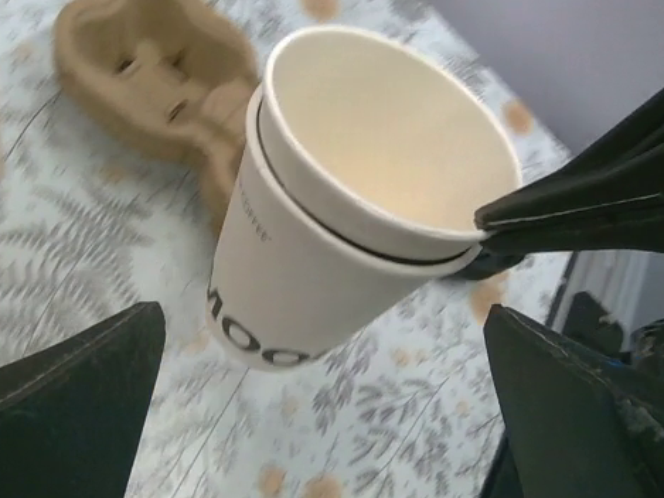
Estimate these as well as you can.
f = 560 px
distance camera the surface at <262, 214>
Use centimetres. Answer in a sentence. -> The camera is separated from the surface at <262, 214> by 17.0 centimetres.
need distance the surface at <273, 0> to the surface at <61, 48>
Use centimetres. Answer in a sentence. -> The direct distance between the surface at <273, 0> and the surface at <61, 48> works out to 22.2 centimetres.
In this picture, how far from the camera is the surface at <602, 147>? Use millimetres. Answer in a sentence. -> In this image, the depth of the surface at <602, 147> is roughly 159 millimetres.
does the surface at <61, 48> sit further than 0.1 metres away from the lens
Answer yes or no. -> yes
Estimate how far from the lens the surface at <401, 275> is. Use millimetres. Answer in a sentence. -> The distance from the camera to the surface at <401, 275> is 164 millimetres.
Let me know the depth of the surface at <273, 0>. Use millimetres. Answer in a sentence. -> Measured from the camera, the surface at <273, 0> is 471 millimetres away.
